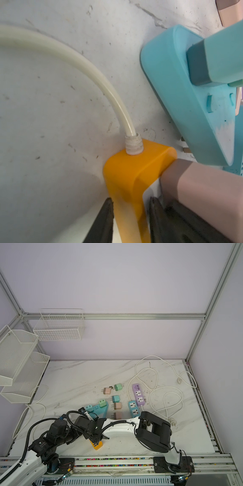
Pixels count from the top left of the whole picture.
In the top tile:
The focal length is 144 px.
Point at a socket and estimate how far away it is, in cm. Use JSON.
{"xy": [130, 174], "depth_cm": 8.6}
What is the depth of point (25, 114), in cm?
7.1
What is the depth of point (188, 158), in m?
0.19
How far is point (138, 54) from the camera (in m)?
0.12
